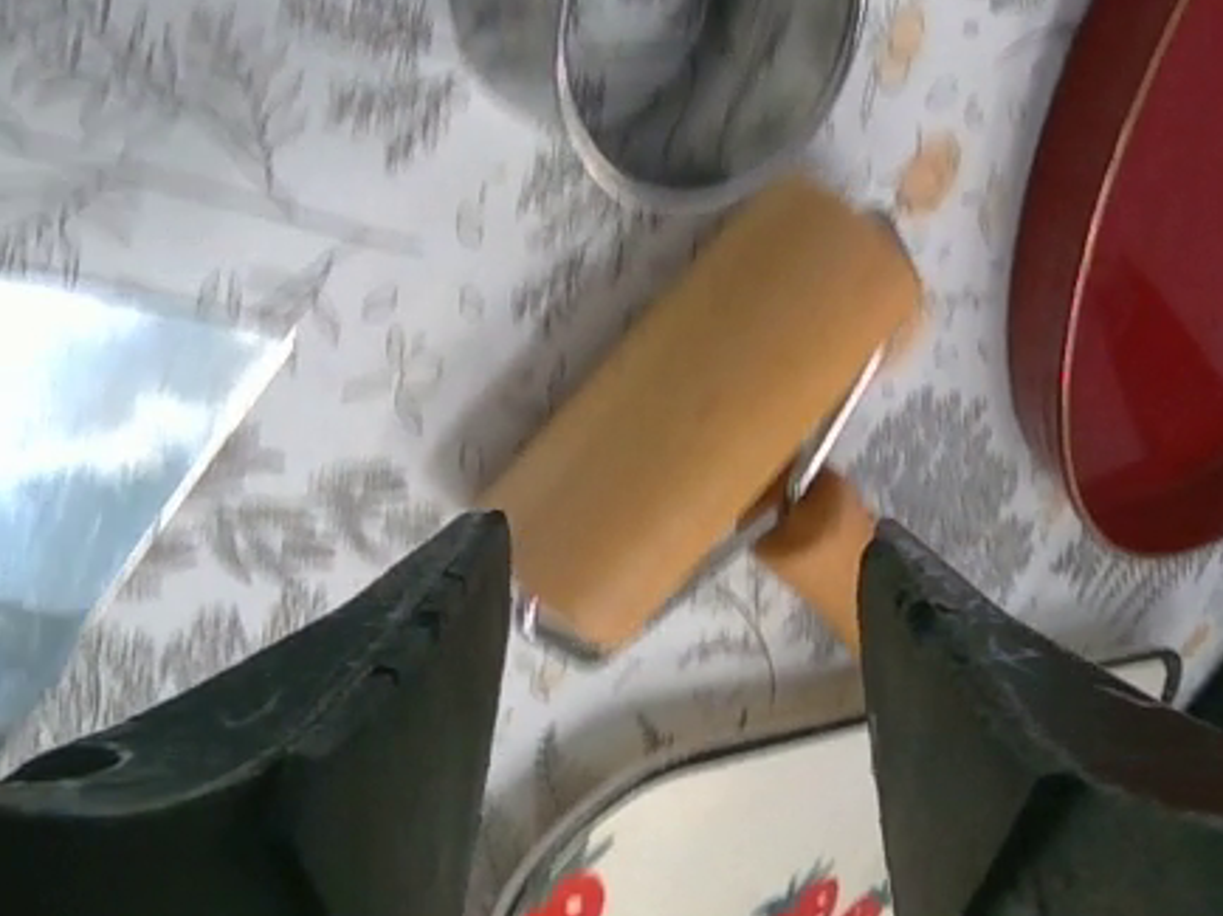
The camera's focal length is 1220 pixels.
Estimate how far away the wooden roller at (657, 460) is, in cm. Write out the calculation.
Real size ≈ 9.5 cm
Edge pixels: (536, 596), (875, 218)
Size in the image = √((875 − 536)² + (596 − 218)²) = 508 px
Depth = focal length × real size ÷ size in the image = 1220 × 9.5 ÷ 508 = 22.8 cm
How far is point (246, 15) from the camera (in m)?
0.173
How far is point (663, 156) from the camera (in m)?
0.211
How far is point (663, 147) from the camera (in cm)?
21.4
